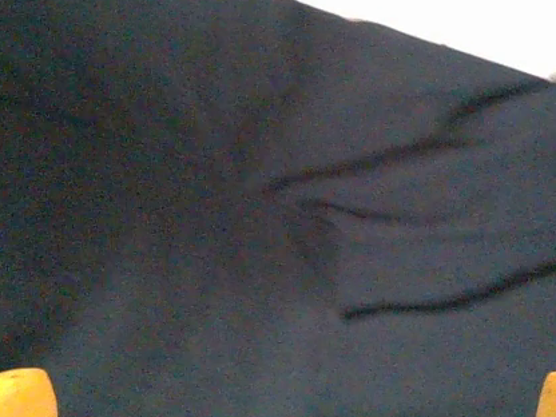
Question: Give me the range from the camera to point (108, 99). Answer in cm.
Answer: 21.1 cm

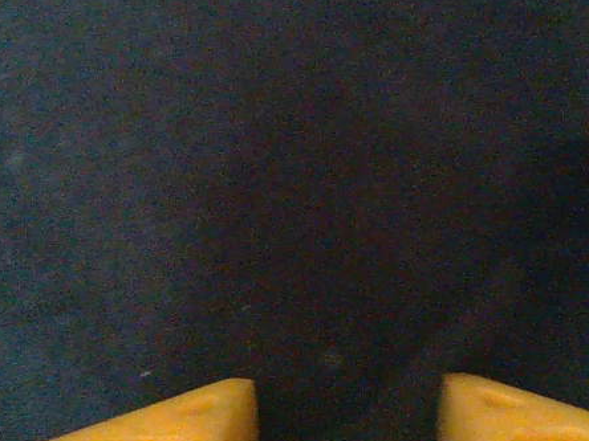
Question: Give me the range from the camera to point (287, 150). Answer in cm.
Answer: 9.6 cm

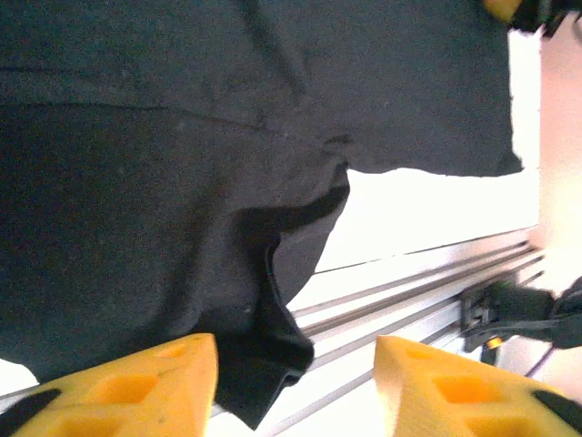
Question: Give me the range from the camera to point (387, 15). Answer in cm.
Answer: 28.3 cm

